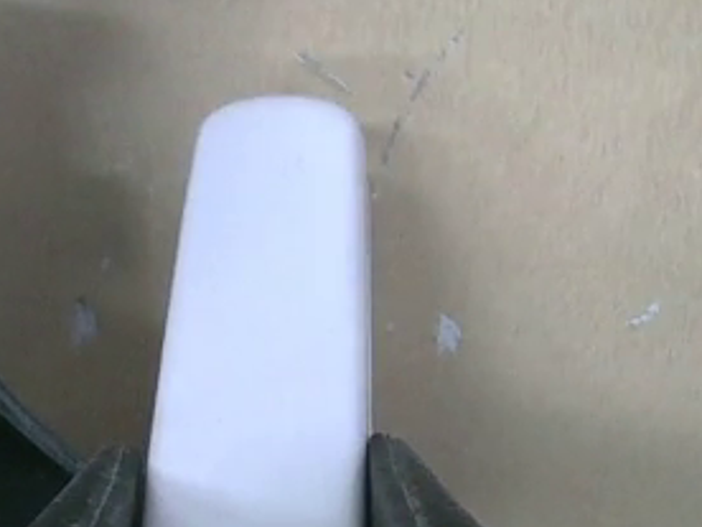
Quick one: pixel (303, 497) nearer the lens than pixel (212, 263)? True or false? true
Compute the depth of pixel (36, 70) in camera coordinates. No need to be exact. Write numbers in words. twenty-two centimetres
Could you estimate how far pixel (418, 357) is from the camera? No need to be exact. Write numbers in words. twenty-one centimetres
What's the spatial distance between pixel (36, 70) and pixel (660, 77)? No need to be exact. Write numbers in words. twelve centimetres
which one is more distant pixel (370, 492) or pixel (660, 77) pixel (660, 77)
Give me the range from the camera to pixel (21, 118). No need to be exact. Write numbers in words. twenty-two centimetres
Not the pixel distance, the real one: how far is pixel (418, 357) from pixel (370, 492)? No need to be exact. Write numbers in words. eight centimetres
